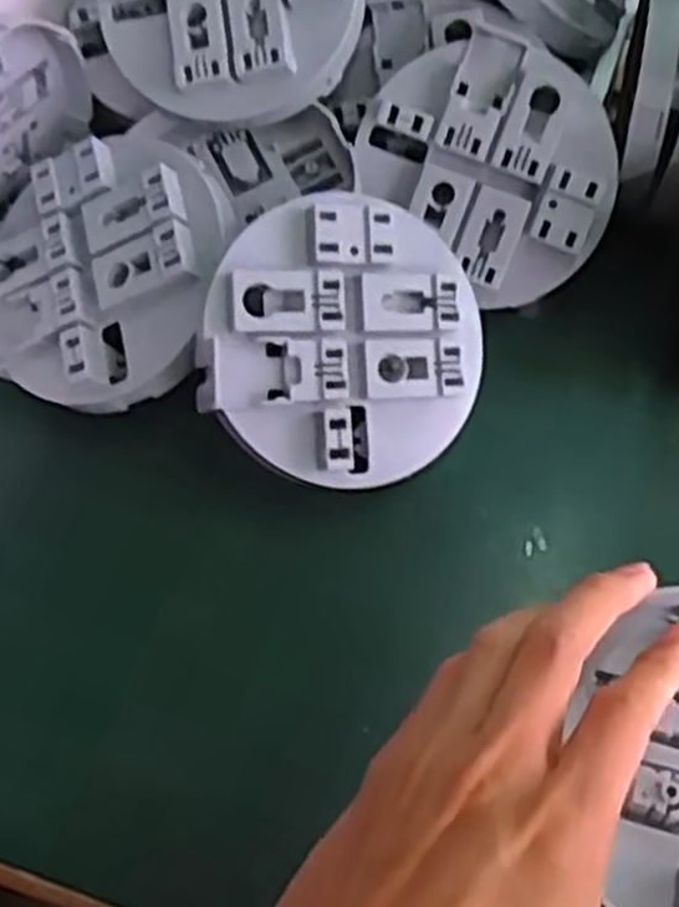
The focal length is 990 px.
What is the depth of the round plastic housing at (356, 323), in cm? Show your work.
Endpoints: (340, 192), (340, 491)
Actual size ≈ 10.5 cm
Apparent size = 491 − 192 = 299 px
Distance = focal length × actual size / apparent size = 990 × 10.5 / 299 = 34.8 cm
